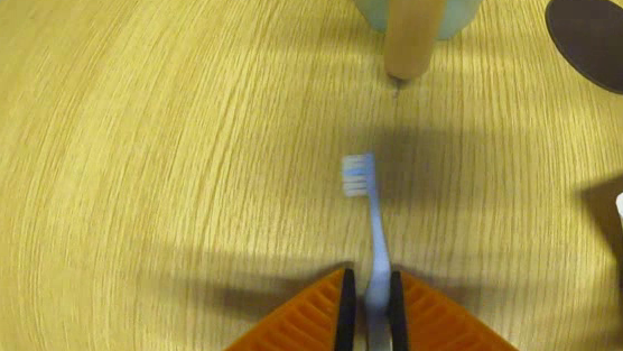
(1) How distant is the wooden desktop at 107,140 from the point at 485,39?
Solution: 242 mm
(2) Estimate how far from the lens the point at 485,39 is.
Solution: 180 mm
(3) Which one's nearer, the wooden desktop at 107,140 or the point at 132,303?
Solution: the point at 132,303
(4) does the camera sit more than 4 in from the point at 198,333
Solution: yes
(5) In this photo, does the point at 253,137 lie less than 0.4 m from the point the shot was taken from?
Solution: yes
